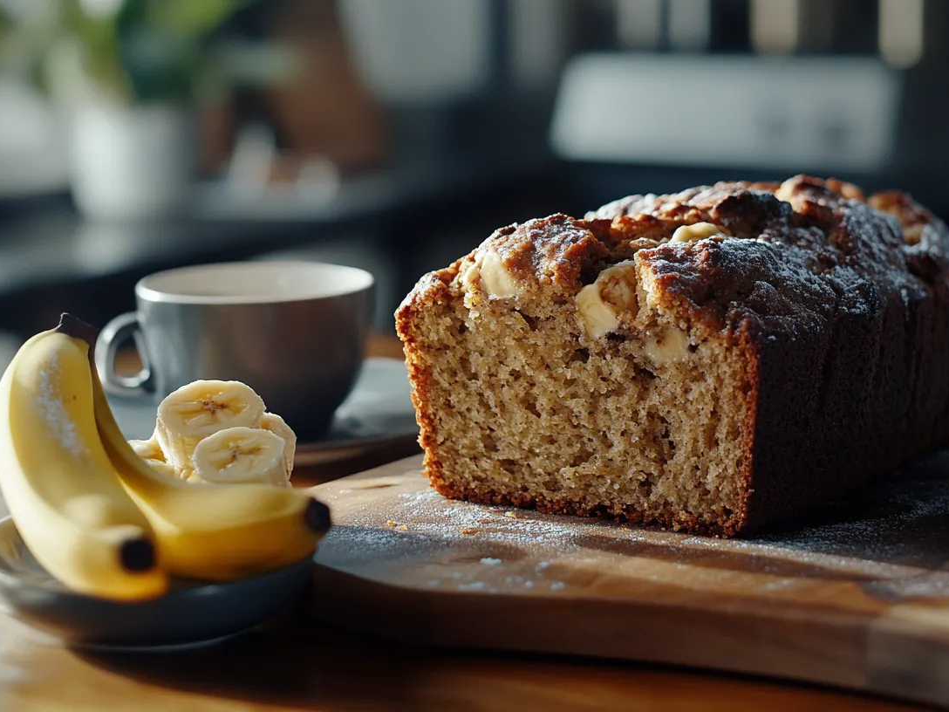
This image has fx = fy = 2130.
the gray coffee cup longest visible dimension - 10.9 cm
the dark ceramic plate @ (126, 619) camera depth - 66.0 cm
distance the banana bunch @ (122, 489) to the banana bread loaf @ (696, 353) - 21.9 cm
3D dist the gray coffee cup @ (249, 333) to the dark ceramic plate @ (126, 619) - 22.8 cm
